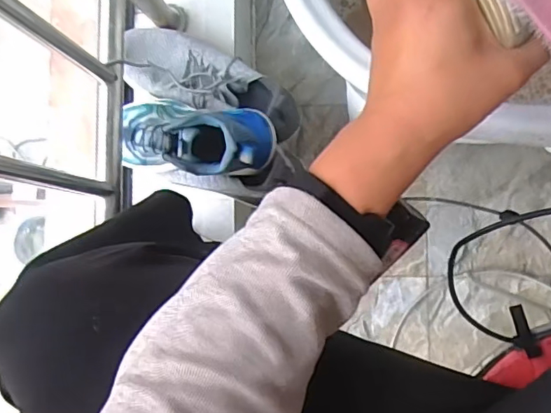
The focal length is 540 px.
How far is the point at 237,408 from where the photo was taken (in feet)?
0.837

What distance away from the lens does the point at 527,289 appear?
87.0cm

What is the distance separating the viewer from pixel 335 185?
27.6cm

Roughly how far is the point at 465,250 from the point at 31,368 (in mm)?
729

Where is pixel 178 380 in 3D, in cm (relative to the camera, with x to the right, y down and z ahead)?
(-4.6, 8.2, 25.4)

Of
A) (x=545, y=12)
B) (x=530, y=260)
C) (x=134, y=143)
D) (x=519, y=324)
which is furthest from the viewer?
(x=530, y=260)

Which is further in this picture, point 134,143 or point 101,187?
point 134,143

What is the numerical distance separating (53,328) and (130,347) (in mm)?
75

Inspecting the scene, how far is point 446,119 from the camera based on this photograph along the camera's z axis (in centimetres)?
27.9

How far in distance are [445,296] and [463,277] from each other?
0.044 m

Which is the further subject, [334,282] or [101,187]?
[101,187]

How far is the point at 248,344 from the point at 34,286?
0.570ft

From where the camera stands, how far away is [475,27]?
0.278 m

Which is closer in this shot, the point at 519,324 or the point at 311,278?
the point at 311,278

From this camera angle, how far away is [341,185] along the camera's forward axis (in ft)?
0.901

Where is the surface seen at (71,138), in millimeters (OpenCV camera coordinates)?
(-342, -113, 916)

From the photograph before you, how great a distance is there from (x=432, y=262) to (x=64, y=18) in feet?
2.377

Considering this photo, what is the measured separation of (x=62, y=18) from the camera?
885 millimetres

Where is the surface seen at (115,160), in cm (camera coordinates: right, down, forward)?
(-18.9, -5.4, 64.6)

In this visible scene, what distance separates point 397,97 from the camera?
28.6cm

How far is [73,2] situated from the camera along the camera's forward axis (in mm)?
875

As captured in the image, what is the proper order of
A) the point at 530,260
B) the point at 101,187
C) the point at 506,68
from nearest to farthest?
1. the point at 506,68
2. the point at 101,187
3. the point at 530,260

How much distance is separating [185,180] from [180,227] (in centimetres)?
11.9
